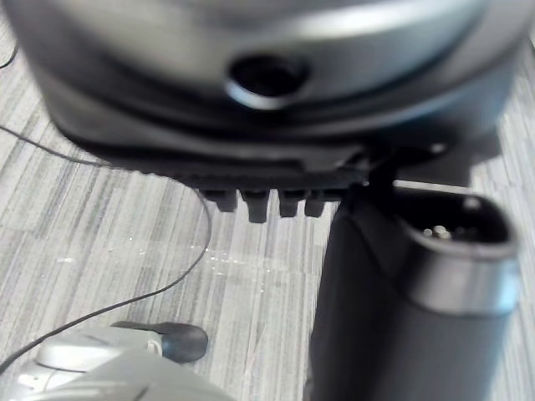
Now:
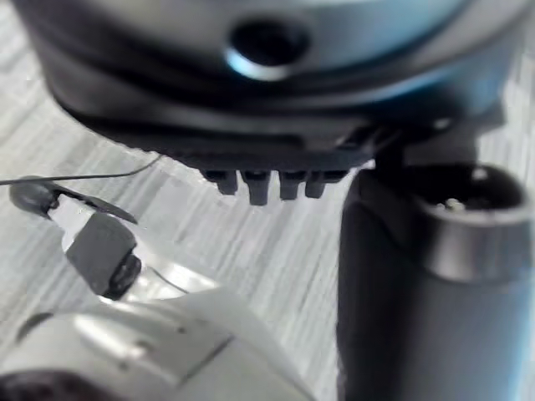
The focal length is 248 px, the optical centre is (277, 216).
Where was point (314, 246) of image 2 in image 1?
hidden
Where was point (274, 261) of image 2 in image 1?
hidden
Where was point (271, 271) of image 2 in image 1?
hidden
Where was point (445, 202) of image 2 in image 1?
on the gripper
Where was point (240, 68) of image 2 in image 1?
moved
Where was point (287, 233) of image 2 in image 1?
hidden
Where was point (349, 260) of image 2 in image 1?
on the gripper
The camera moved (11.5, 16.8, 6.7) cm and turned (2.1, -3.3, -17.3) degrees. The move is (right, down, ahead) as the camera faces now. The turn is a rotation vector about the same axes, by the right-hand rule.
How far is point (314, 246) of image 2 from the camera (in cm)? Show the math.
In image 1: hidden, so can't triangulate
Depth ≈ 64.7 cm
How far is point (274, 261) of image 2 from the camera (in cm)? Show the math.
In image 1: hidden, so can't triangulate
Depth ≈ 60.8 cm
